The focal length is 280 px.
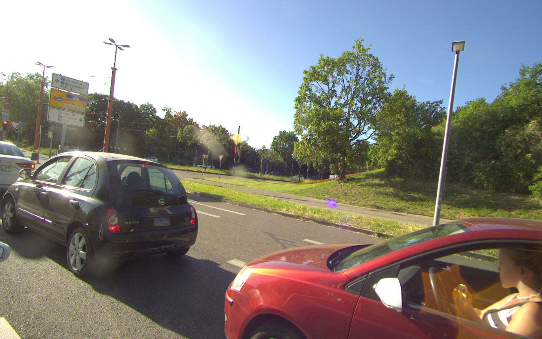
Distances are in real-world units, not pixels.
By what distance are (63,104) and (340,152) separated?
67.2 feet

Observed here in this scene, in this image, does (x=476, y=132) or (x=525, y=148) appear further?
(x=476, y=132)

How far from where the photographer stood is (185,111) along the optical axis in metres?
77.8

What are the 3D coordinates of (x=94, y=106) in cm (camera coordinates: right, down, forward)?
(-4029, -1532, 6335)

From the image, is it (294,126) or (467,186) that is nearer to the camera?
(467,186)

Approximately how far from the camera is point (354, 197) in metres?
19.5

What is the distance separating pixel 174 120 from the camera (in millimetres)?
74966

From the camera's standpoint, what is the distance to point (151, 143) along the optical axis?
71.9 meters

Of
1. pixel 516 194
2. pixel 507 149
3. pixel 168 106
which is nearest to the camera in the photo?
pixel 516 194

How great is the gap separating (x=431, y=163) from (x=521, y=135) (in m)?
5.02

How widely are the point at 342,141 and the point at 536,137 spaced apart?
36.2ft

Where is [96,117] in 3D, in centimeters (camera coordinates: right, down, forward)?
(-3967, -1283, 6289)

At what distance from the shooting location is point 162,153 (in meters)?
71.6

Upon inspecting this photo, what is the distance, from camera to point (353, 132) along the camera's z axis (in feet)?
64.3

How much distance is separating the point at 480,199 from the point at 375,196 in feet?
18.9

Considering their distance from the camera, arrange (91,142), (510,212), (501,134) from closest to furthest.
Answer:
(510,212) → (501,134) → (91,142)

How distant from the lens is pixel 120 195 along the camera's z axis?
3.50 meters

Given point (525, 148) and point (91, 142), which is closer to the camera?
point (525, 148)

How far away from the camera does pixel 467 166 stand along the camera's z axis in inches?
721

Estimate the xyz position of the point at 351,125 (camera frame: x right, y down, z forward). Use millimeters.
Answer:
(5537, -3431, 19344)

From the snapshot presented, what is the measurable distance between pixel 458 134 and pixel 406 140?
4081 millimetres

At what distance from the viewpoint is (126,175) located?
4430mm

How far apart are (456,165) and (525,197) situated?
3800 millimetres
